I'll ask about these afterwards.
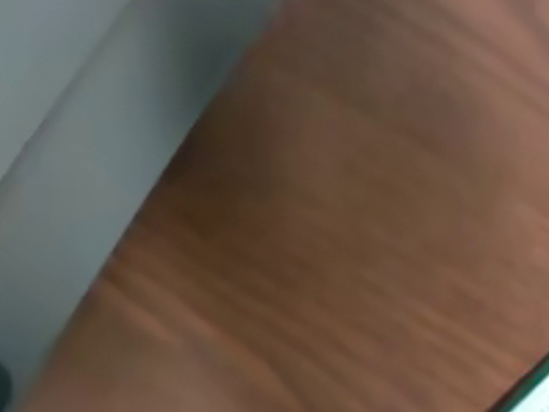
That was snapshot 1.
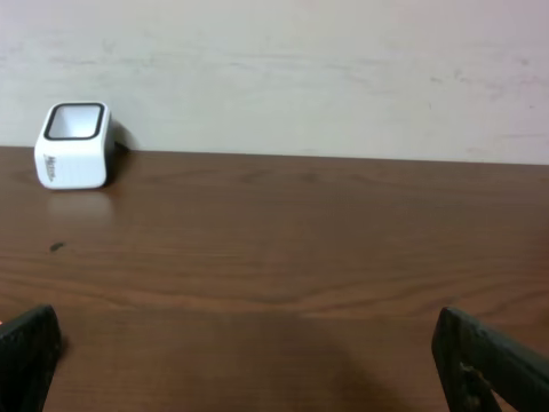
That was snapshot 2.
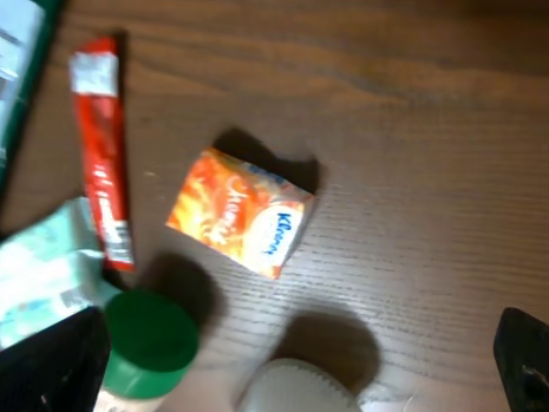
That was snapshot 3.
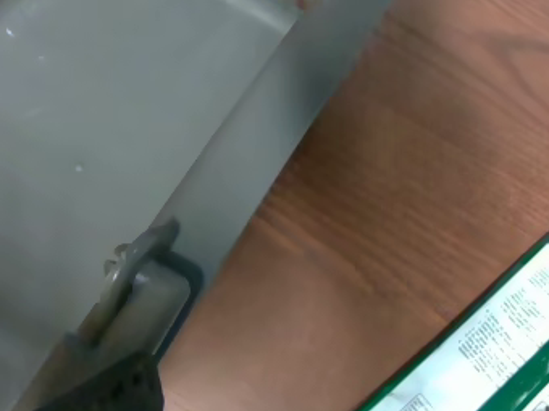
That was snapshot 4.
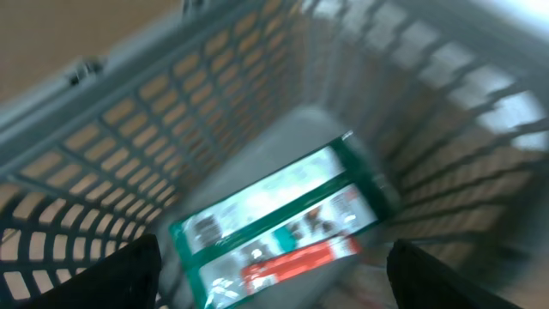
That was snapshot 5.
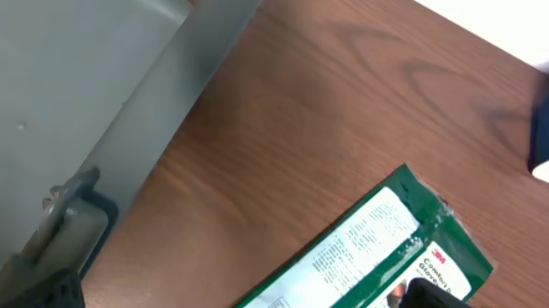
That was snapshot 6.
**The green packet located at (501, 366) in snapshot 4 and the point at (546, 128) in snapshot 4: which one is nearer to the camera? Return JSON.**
{"result": "green packet located at (501, 366) in snapshot 4"}

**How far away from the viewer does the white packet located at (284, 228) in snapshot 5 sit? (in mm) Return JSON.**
{"result_mm": 394}

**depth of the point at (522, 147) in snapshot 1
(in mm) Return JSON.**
{"result_mm": 449}

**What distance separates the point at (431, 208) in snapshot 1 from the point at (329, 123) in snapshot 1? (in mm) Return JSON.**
{"result_mm": 64}

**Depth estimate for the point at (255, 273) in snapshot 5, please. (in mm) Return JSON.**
{"result_mm": 378}

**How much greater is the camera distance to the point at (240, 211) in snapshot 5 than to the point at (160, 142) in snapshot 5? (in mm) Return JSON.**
{"result_mm": 108}

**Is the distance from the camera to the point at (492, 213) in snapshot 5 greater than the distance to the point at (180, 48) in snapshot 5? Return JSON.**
{"result": false}

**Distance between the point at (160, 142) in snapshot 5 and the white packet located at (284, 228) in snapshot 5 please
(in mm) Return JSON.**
{"result_mm": 201}

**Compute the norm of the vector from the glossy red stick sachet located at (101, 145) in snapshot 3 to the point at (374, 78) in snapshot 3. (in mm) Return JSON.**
{"result_mm": 174}

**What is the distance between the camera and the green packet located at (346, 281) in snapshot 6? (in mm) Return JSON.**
{"result_mm": 384}

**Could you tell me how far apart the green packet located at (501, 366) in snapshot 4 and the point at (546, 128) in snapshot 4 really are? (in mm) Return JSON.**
{"result_mm": 210}

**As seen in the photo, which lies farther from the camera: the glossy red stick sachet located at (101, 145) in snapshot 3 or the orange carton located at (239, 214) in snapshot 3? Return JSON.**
{"result": "glossy red stick sachet"}

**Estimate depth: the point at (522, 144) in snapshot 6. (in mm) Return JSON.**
{"result_mm": 507}

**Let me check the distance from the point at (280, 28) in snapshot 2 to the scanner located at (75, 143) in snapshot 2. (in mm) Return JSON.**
{"result_mm": 320}

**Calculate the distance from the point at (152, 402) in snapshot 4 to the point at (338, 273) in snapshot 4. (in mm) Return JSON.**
{"result_mm": 290}

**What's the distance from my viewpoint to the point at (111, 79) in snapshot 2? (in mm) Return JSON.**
{"result_mm": 543}

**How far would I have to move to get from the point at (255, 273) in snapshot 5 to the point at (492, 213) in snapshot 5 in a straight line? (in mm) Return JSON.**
{"result_mm": 283}

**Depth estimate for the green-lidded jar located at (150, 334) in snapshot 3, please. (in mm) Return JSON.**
{"result_mm": 239}

